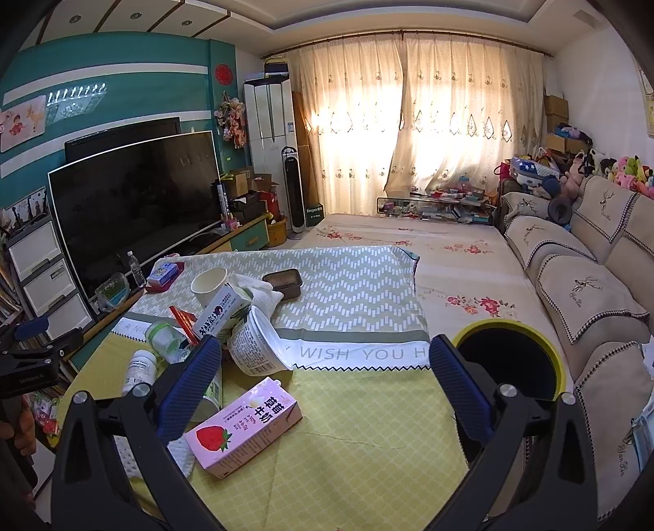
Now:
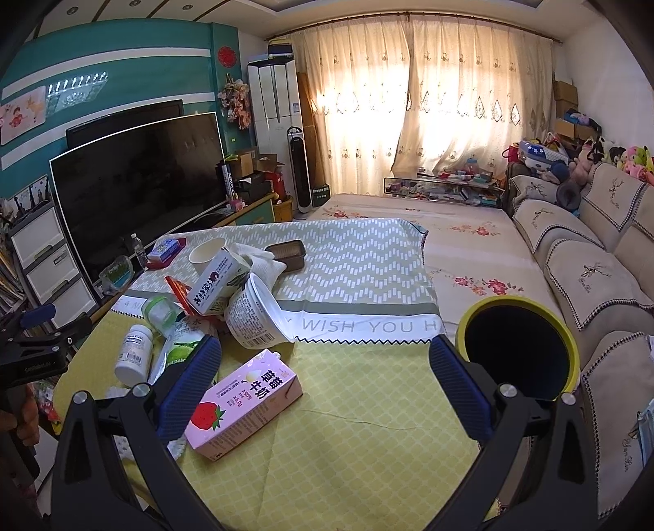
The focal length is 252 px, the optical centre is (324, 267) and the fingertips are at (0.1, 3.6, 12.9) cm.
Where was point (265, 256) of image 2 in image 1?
[264, 287]
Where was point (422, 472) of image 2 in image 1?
[412, 486]
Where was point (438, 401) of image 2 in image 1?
[427, 422]
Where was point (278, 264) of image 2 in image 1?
[276, 294]
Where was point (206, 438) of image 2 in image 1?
[215, 459]
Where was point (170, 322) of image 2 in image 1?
[173, 348]
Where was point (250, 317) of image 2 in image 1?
[253, 348]
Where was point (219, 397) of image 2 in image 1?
[226, 421]
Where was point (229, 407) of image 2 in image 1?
[236, 431]
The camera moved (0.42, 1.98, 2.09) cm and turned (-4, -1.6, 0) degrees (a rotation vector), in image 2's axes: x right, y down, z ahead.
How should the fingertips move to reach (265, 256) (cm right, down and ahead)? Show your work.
Match in image 1: (264, 287)
Lens distortion: too large to triangulate
Depth by eye ≈ 34.9 cm
Right of the camera ≈ -8.4 cm
Down from the camera ≈ -1.6 cm
From the fingertips = (right, down, depth) − fingertips = (-8.4, -1.6, 34.9) − (0.1, 3.6, 12.9) = (-8.5, -5.2, 22.0) cm
Would the fingertips close on that exact spot? no
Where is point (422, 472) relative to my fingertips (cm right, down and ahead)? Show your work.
Match in image 1: (412, 486)
Lens distortion: too large to triangulate
Depth by eye ≈ 14.8 cm
Right of the camera ≈ 8.4 cm
Down from the camera ≈ 17.5 cm
From the fingertips = (right, down, depth) − fingertips = (8.4, 17.5, 14.8) − (0.1, 3.6, 12.9) = (8.3, 13.9, 1.9) cm
Would the fingertips close on that exact spot? no
